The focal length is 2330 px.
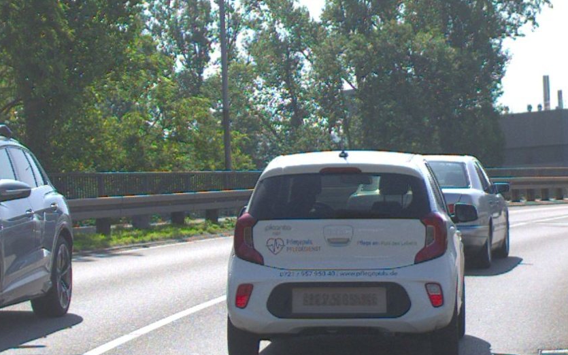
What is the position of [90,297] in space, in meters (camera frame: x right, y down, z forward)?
(-1.76, 1.08, 21.20)

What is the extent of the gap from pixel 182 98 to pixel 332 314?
38027mm

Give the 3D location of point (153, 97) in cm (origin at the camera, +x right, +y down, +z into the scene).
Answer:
(-299, -181, 5337)

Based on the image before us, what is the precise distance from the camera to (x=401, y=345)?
15.2 meters

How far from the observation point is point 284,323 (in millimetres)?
15290

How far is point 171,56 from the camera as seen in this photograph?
51.3 meters

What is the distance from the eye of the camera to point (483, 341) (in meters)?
18.1

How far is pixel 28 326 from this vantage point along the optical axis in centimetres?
1910

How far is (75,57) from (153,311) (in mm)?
22606

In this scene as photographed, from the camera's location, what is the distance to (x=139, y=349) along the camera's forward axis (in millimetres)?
17347

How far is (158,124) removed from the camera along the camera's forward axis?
53686mm

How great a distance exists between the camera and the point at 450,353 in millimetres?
15349

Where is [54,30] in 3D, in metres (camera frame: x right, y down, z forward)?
(-3.81, -2.42, 38.62)

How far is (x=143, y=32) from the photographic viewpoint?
44.7 metres

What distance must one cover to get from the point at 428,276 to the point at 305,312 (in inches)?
35.0
